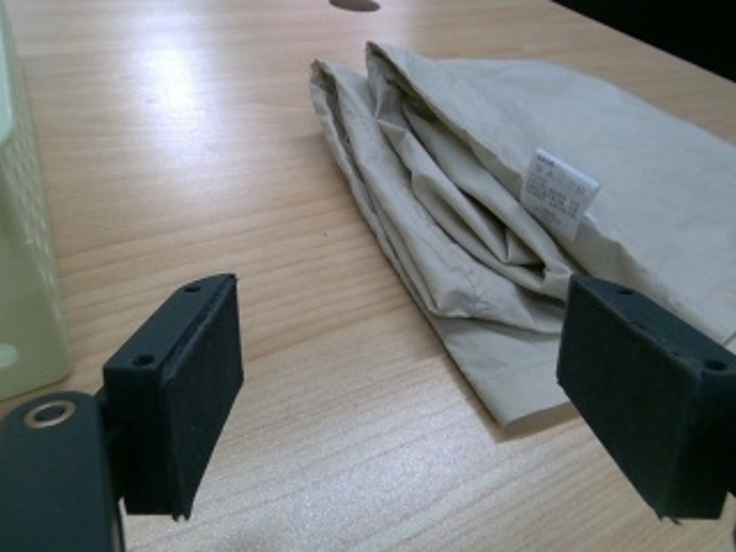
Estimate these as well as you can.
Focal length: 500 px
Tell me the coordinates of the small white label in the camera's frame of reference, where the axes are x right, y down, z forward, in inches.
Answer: 2.8, -1.2, 6.8
